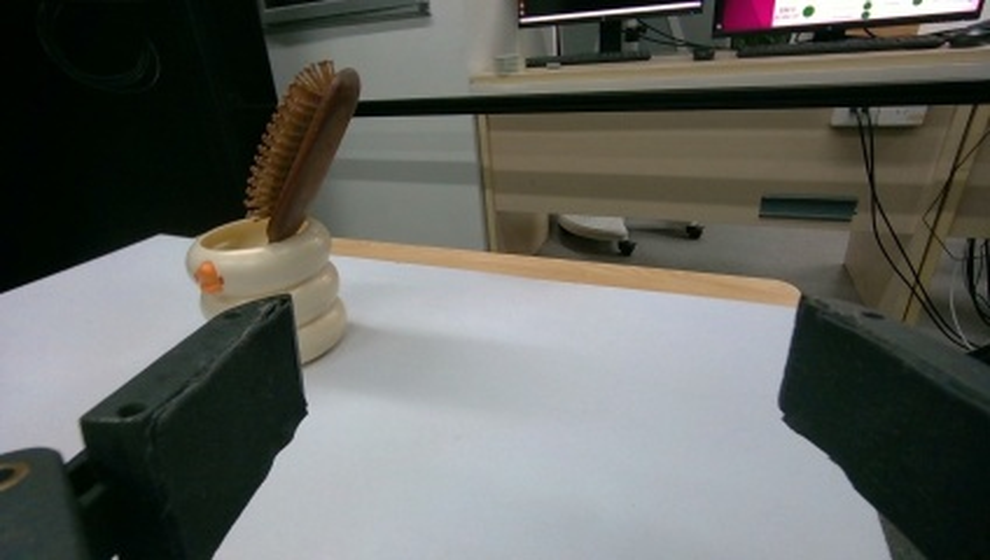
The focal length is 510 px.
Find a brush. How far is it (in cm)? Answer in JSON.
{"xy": [311, 120], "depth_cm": 32.1}
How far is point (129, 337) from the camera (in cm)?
45.3
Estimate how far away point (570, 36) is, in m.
2.097
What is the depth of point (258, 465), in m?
0.078
